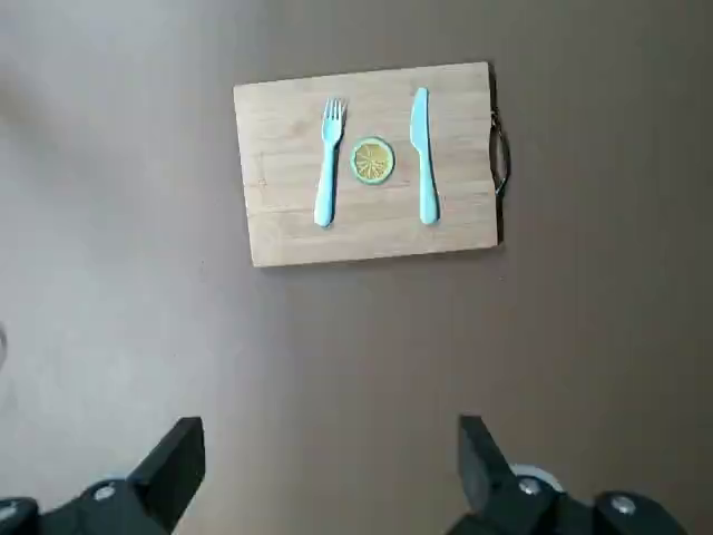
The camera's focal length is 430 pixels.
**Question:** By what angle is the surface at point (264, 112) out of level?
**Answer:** Around 3°

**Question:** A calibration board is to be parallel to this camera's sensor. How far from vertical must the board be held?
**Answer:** Around 84°

